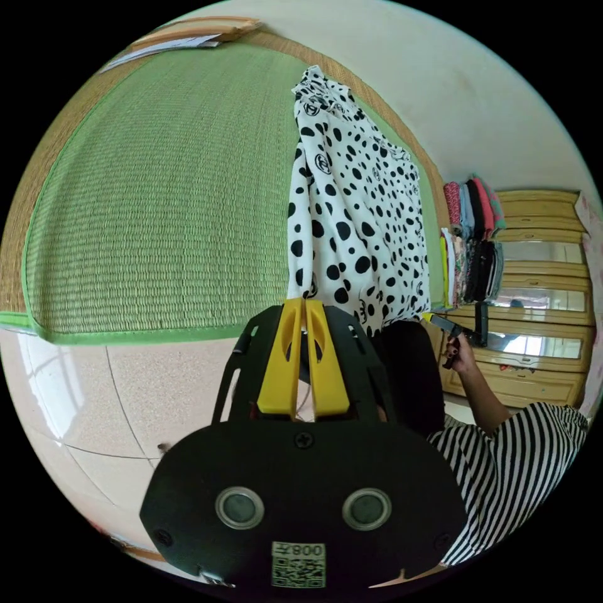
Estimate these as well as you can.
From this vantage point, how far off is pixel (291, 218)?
Its depth is about 20.0 cm.
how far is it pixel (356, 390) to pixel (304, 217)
About 19.1 cm apart.
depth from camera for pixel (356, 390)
6.6 cm.
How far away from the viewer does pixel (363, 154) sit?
The camera is 29.7 cm from pixel (363, 154).
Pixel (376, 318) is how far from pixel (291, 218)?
~21.5 cm
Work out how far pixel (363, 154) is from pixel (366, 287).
31.9 cm or so.
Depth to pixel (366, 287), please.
26.2 cm, roughly.
